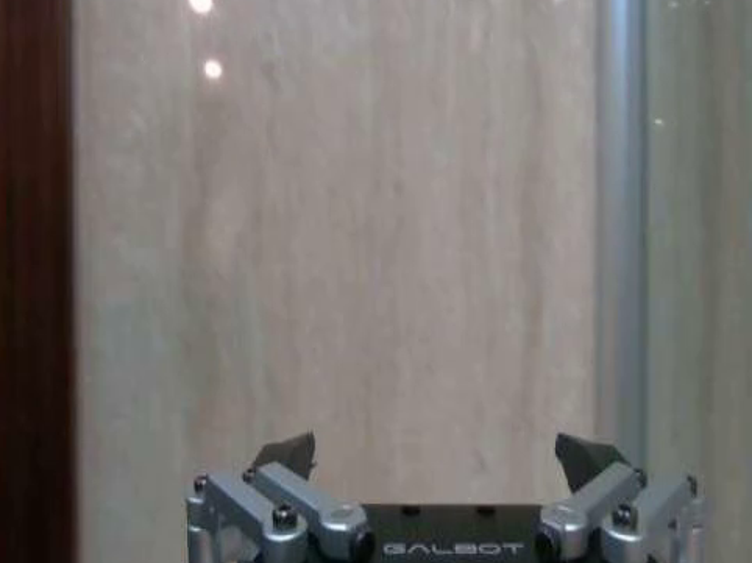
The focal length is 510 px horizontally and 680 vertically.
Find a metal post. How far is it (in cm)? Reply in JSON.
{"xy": [620, 164], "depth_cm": 54.5}
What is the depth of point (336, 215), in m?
0.484
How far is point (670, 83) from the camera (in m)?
0.573
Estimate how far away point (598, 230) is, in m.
0.564
